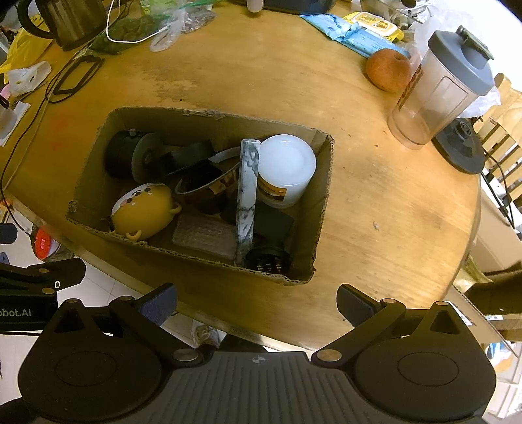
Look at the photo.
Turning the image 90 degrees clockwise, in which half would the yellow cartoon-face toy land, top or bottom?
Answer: top
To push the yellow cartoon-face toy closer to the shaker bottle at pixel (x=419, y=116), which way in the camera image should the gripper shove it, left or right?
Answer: right
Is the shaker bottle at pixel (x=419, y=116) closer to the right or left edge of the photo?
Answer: right
